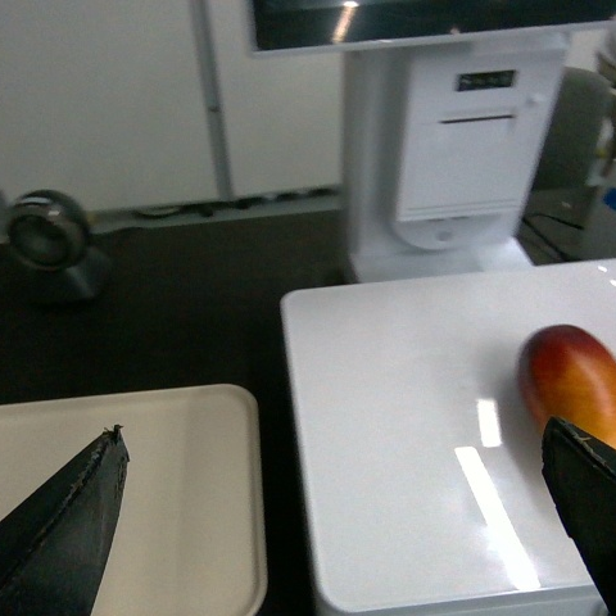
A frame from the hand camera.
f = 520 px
Relative to the gripper, is the beige tray on the left?
a: No
b: Yes
=> b
In the wrist-mounted camera's picture, how far above or below the tool's aim does the beige tray appear?
a: up 10.9 inches
b: down 10.9 inches
=> b
Does the end effector have to travel left to line up with the mango?
a: No
b: Yes
=> a
remaining fingertip advance to the beige tray?
a: 1.2 inches
b: 4.2 inches
c: 8.0 inches
d: 2.2 inches
=> c
